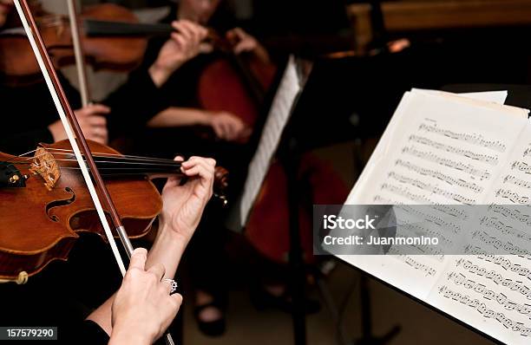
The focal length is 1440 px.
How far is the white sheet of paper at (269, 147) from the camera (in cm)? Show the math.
Edge pixels: (298, 66), (239, 213)
Physical size: about 25.8 cm
Size in the image = sqrt((298 - 239)^2 + (213 - 66)^2) = 158 px
Depth = focal length * physical size / size in the image = 1440 * 25.8 / 158 = 235.1 cm
